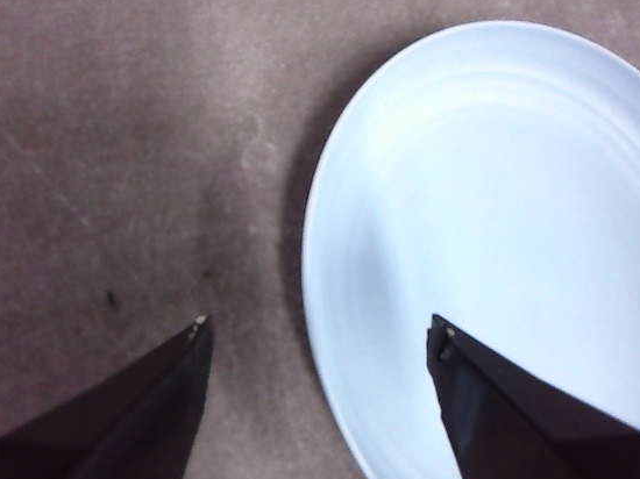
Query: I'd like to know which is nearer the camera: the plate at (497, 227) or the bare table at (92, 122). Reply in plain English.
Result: Depth-wise, of the plate at (497, 227) and the bare table at (92, 122), the nearer is the bare table.
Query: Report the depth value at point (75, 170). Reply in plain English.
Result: The camera is separated from point (75, 170) by 174 millimetres.
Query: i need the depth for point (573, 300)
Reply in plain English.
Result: Point (573, 300) lies at roughly 220 millimetres from the camera.
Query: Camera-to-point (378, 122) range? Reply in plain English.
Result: The photo places point (378, 122) at a depth of 197 millimetres.
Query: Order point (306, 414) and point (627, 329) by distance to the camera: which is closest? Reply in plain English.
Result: When point (306, 414) and point (627, 329) are compared by distance to the camera, the closer is point (306, 414).
